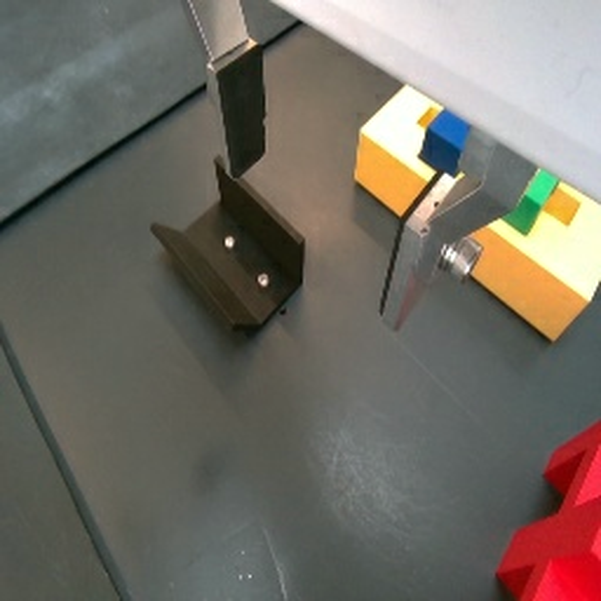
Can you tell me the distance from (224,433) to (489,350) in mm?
239

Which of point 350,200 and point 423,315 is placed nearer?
point 423,315

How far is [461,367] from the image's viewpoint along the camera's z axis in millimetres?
321

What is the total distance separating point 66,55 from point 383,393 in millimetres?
439

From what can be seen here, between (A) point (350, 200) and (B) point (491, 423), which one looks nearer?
(B) point (491, 423)

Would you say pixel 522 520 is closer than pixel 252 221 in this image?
Yes

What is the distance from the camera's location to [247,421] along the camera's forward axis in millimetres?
302

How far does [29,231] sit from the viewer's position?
38.9cm

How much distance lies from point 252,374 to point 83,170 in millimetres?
288

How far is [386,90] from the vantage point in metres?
0.49

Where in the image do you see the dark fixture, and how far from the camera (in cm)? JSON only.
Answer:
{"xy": [231, 257], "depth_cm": 36.7}

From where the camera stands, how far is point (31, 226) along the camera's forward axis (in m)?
0.39

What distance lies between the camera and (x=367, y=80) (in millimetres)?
499

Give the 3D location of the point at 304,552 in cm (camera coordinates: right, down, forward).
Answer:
(0.7, 13.6, 26.1)

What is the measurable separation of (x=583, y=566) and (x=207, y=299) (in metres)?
0.27

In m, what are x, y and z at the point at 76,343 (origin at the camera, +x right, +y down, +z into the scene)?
(-0.199, 0.030, 0.332)

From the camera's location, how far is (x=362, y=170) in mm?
399

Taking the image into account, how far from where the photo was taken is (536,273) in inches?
12.04
